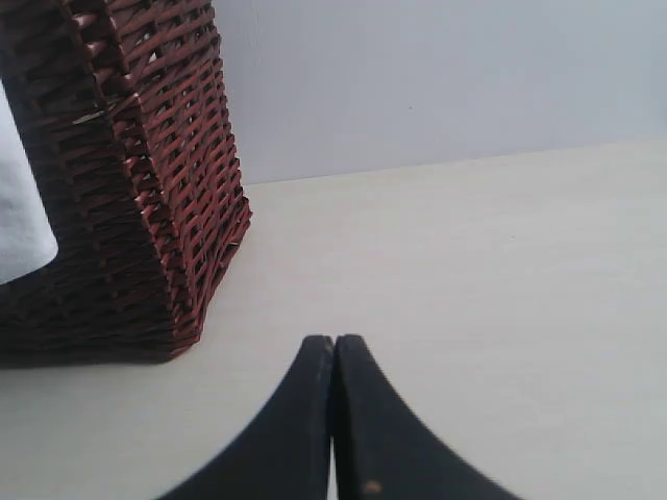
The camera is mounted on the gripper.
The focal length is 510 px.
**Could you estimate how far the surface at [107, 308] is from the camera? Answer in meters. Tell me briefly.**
Maybe 0.387 meters.

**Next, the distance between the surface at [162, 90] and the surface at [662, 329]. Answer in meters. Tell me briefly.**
About 0.396 meters apart.

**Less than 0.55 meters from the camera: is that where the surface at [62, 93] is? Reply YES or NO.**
YES

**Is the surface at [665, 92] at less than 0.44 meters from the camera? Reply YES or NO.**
NO

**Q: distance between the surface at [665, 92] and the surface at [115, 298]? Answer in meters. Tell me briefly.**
~0.652 meters

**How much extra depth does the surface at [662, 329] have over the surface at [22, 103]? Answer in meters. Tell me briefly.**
Around 0.085 meters, I think.

